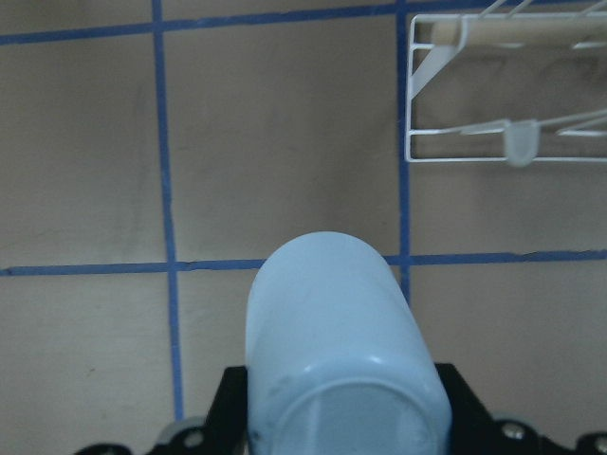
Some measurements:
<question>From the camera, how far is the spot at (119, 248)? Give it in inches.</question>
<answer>18.2 in.</answer>
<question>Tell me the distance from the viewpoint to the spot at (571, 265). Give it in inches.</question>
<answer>16.9 in.</answer>
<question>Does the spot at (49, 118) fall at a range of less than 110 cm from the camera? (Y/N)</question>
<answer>Y.</answer>
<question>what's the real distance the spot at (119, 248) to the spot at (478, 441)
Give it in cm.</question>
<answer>42.6 cm.</answer>
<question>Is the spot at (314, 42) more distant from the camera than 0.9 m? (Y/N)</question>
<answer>N.</answer>
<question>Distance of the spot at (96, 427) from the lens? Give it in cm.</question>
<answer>48.2 cm.</answer>
